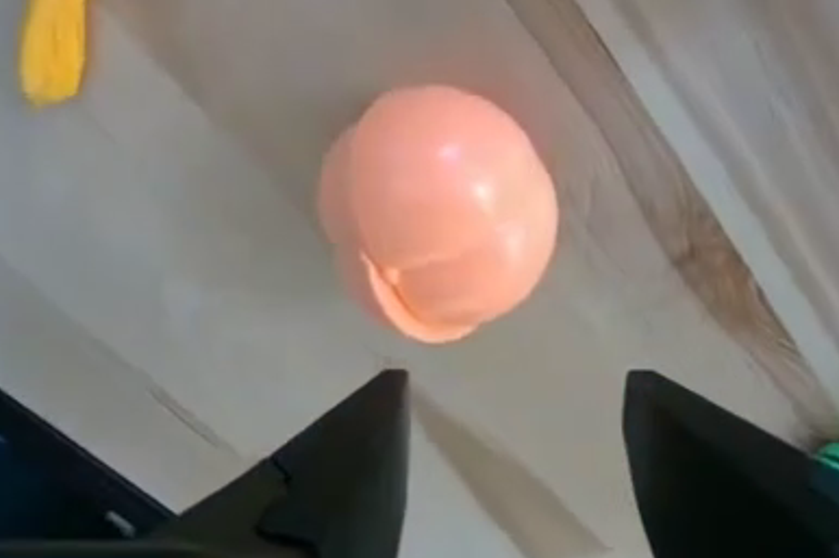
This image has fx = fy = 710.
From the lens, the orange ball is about 6 inches away.
